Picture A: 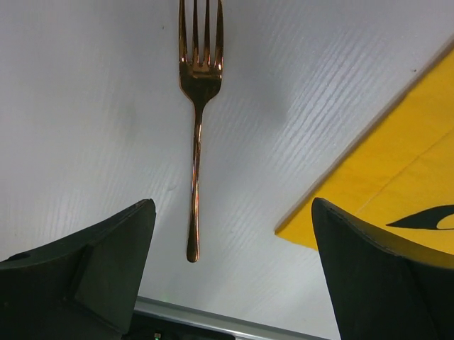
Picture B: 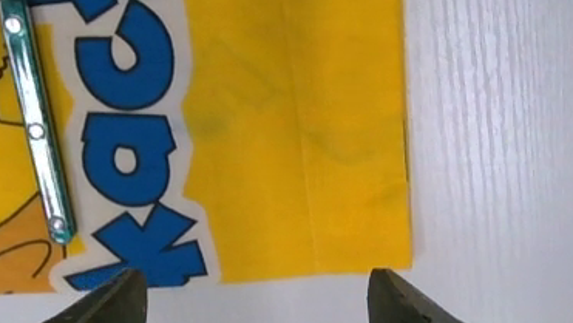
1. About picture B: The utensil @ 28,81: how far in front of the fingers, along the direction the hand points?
12.5 cm
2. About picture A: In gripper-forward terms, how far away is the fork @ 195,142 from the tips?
4.7 cm
